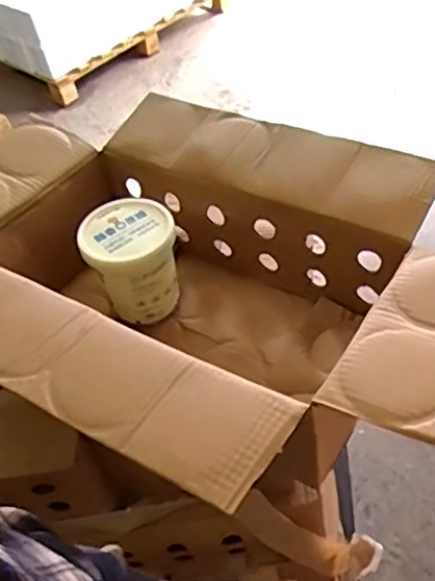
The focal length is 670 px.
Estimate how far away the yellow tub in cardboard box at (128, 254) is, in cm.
87.3
